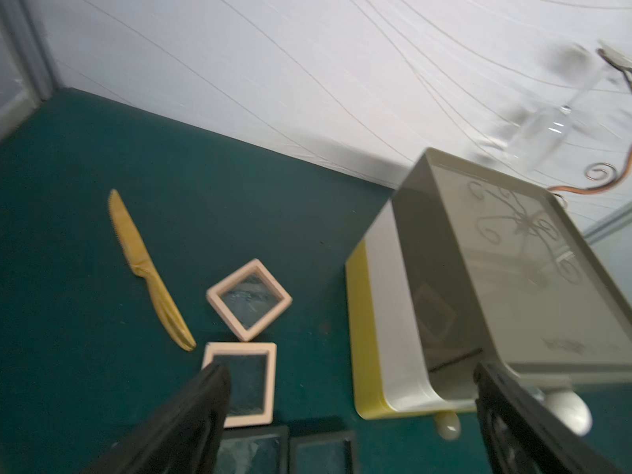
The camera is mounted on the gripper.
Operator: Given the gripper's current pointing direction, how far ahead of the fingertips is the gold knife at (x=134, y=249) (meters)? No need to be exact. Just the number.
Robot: 0.20
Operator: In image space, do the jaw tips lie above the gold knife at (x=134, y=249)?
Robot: no
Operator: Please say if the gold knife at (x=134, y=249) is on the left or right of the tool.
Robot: left
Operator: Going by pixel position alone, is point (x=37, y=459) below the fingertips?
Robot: yes
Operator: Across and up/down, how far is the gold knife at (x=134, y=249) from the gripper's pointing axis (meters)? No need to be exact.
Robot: 0.25 to the left; 0.06 down
